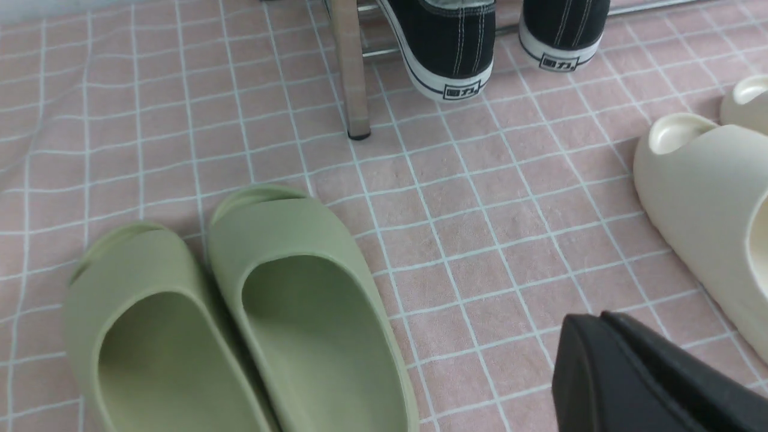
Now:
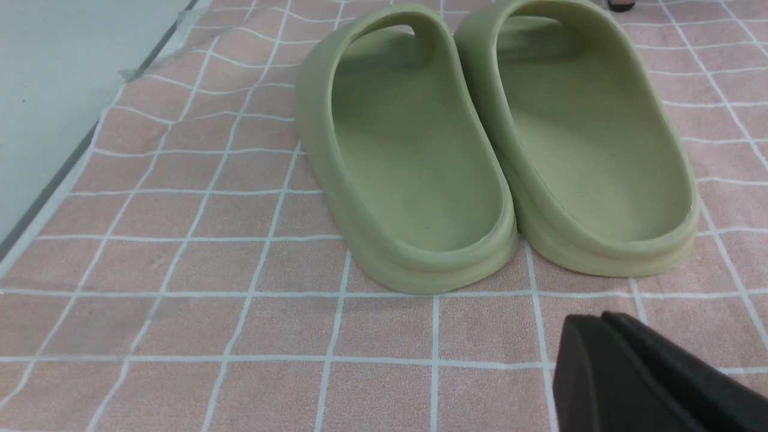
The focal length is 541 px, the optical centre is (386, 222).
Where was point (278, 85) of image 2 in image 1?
[42, 308]
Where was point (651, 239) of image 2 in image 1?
out of view
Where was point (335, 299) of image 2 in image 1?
out of view
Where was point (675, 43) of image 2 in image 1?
[406, 181]
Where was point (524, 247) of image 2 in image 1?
out of view
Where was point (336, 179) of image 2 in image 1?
out of view
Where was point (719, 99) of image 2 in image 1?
[438, 254]
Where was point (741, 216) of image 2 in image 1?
[452, 396]
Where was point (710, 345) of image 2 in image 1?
out of view
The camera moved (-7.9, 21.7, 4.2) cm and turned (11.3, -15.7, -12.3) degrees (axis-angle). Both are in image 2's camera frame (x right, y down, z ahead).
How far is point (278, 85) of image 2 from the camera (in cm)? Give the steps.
In image 1: (42, 308)
Lens distortion: small
Corrected for the turn = (42, 308) rotated by (-11.3, 15.7, 12.3) degrees = (195, 348)
Parallax in y = 348 - 85 = 263 px
Pixels from centre = 348 - 222 = 126 px
Depth = (focal length * move down - pixels from centre * move ahead) / parallax = (541 * 21.7 - 126 * 4.2) / 263 = (11739.7 - 529.2) / 263 = 11210.5 / 263 = 42.6 cm
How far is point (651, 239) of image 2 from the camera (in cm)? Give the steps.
In image 1: out of view, so can't triangulate
Depth by eye ≈ 26.2 cm
